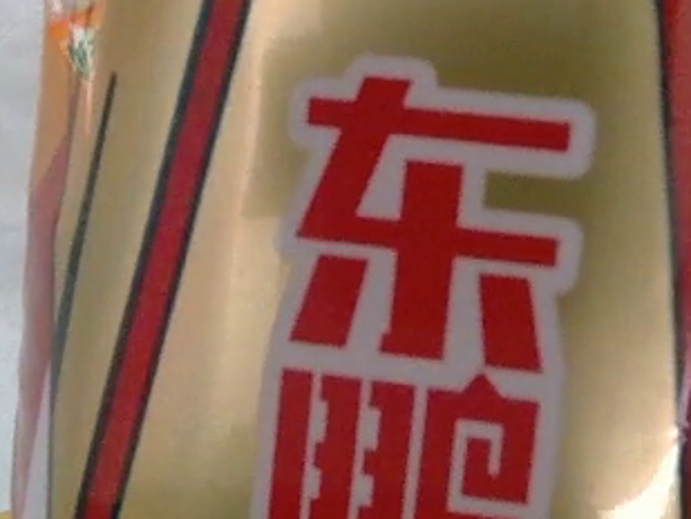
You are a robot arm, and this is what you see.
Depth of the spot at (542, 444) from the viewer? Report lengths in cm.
5.3
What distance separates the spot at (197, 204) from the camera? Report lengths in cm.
5.6
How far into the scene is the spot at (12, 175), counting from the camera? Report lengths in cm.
17.9
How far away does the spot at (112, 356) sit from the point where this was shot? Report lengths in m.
0.057
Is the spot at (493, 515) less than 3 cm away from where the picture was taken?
no
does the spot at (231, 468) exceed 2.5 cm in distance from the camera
yes
